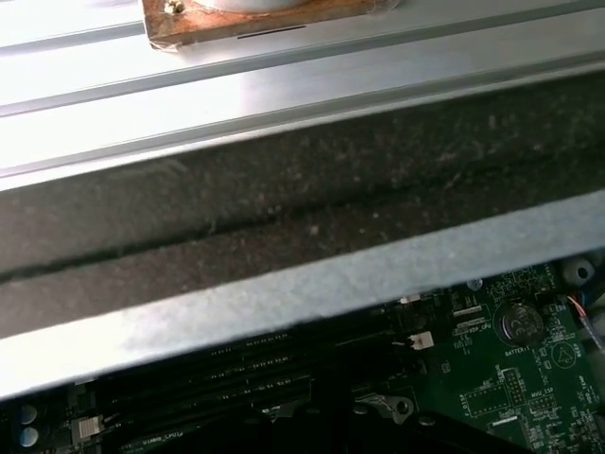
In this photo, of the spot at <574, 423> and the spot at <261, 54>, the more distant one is the spot at <261, 54>.
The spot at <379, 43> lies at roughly 0.24 m from the camera.
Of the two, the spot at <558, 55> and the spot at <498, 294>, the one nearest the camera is the spot at <498, 294>.
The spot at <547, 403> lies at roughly 0.18 m from the camera.
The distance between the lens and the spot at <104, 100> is 0.22 m.
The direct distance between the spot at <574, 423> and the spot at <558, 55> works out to 0.22 m.
